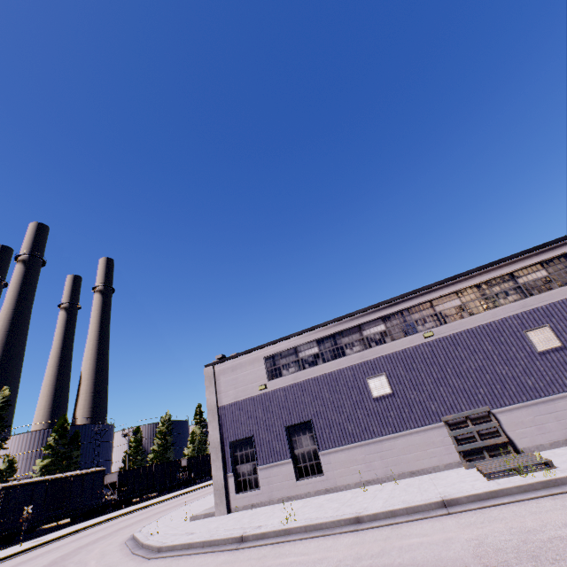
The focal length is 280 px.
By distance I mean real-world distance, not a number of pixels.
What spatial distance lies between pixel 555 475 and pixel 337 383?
8.53m

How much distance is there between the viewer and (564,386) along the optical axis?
11.6 meters

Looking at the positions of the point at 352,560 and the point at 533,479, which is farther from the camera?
the point at 533,479

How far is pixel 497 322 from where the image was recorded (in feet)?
43.7

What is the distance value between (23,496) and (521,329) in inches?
1715

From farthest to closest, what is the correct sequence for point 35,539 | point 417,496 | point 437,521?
point 35,539
point 417,496
point 437,521

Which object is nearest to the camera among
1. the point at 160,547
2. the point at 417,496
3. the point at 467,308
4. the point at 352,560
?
the point at 352,560

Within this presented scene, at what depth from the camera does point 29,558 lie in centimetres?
1847

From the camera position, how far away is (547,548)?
5.15m

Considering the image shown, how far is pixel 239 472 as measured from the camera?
15.4 m

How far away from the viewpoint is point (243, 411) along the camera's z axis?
16438 mm

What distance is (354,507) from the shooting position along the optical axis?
9.95 m

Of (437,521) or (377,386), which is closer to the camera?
(437,521)

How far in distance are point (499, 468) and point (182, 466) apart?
50.6 meters

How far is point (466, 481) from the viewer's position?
31.6 ft

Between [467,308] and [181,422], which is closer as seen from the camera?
[467,308]

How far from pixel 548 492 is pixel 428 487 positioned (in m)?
3.61

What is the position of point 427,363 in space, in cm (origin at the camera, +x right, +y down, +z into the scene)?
(699, 390, 1377)

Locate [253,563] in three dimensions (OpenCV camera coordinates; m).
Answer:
(-0.84, 7.88, 7.99)

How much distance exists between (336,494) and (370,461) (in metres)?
2.13

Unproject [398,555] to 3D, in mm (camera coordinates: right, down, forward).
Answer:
(2548, 6051, 6297)

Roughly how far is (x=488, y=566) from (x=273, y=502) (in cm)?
1147

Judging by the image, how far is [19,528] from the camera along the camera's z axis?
88.3 feet
